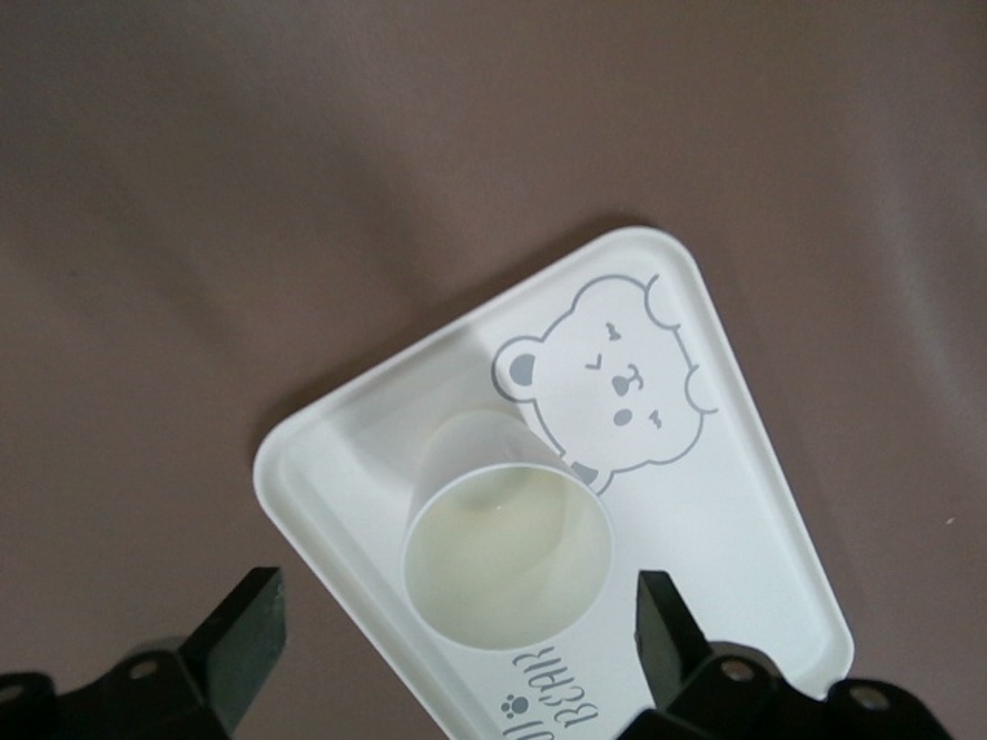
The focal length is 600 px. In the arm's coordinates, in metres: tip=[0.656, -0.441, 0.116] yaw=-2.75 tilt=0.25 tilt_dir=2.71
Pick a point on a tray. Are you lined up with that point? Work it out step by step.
Tray: at (605, 350)
Where the gripper would land: (433, 451)
Error right in the picture: about 0.082 m
Error up in the picture: about 0.041 m
Picture right, in the arm's axes = (cos(yaw), sin(yaw)) = (cos(-2.75), sin(-2.75)) = (-0.924, -0.382)
Picture up, in the arm's axes = (-sin(yaw), cos(yaw)) = (0.382, -0.924)
Move = error right * picture right + error up * picture up = 0.082 * (-0.924, -0.382) + 0.041 * (0.382, -0.924) = (-0.060, -0.069) m
Target = tip + move = (0.656, -0.441) + (-0.060, -0.069) = (0.596, -0.510) m
Distance to move = sqrt((-0.060)^2 + (-0.069)^2) = 0.091 m
Lined up (within 0.02 m)? 0.091 >= 0.02, so no
